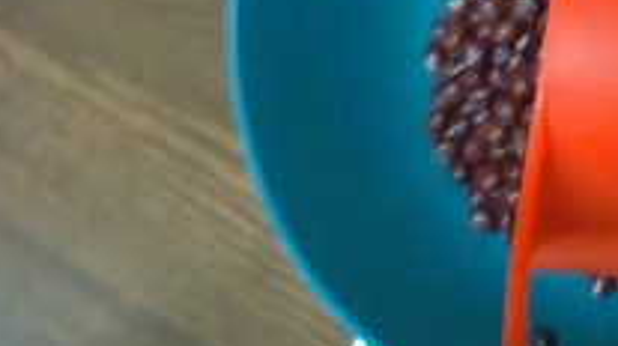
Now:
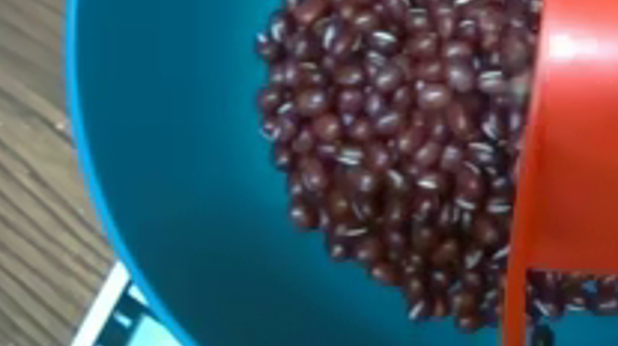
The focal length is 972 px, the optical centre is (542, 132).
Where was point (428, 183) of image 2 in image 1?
hidden
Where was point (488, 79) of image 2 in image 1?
out of view
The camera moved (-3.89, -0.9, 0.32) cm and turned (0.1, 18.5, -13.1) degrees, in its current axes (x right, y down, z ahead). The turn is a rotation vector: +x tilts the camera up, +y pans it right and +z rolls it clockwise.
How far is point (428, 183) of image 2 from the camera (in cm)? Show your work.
Same point in image 1: hidden, so can't triangulate
Depth ~ 21.6 cm
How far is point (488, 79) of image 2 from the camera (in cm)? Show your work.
Same point in image 1: out of view, so can't triangulate
Depth ~ 21.9 cm
